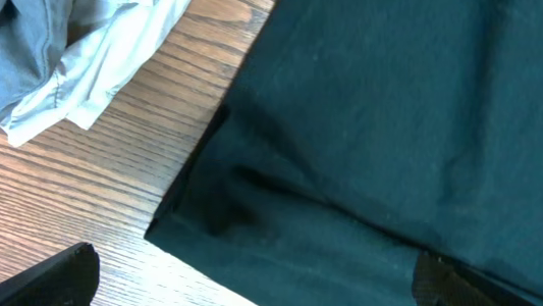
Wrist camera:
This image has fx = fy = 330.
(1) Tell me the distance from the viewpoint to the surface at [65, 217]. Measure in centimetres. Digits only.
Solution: 21.6
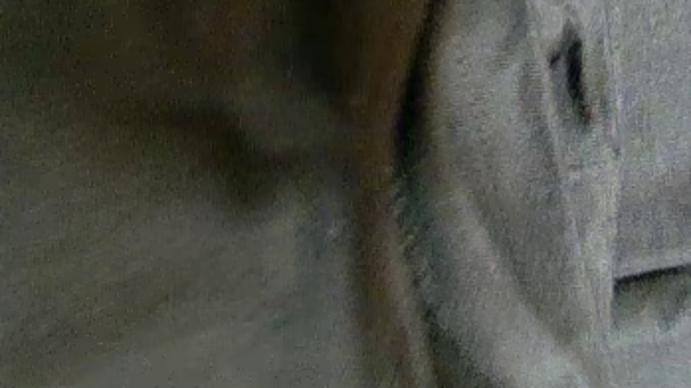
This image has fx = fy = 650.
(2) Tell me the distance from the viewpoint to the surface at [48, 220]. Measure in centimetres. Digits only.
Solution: 13.0
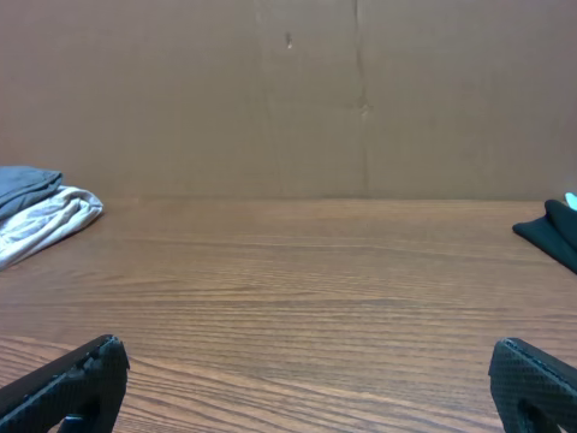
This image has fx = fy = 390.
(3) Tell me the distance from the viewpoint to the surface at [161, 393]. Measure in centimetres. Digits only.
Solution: 33.0
